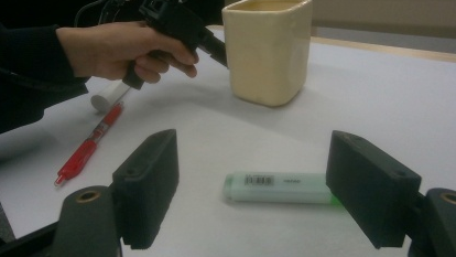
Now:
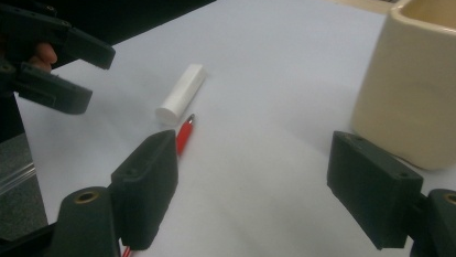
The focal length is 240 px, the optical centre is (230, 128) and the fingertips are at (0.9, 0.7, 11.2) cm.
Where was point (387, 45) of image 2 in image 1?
[227, 28]
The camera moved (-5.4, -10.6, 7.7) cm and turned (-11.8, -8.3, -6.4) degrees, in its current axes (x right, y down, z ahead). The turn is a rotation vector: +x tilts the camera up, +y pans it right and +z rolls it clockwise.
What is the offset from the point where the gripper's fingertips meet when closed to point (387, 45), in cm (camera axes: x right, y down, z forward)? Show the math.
Match in image 1: (227, 28)
Lens distortion: small
Corrected for the turn = (227, 28) rotated by (11.8, 8.3, 6.4) degrees = (280, -36)
Shift in x = 280 - 387 = -107 px
Pixels from centre = 280 - 230 = 50 px
Depth = (focal length * move right - pixels from centre * move ahead) / shift = (240 * (-5.4) - 50 * 7.7) / (-107) = (-1296 - 385) / (-107) = -1681 / (-107) = 15.7 cm
Right of the camera = (x - centre x) * depth / focal length = (387 - 230) * 15.7 / 240 = 10.3 cm
Down from the camera = (y - centre y) * depth / focal length = (45 - 128) * 15.7 / 240 = -5.4 cm
From the fingertips = (right, down, depth) - fingertips = (10.3, -5.4, 15.7) - (0.9, 0.7, 11.2) = (9.4, -6.1, 4.5) cm
Between the fingers? no
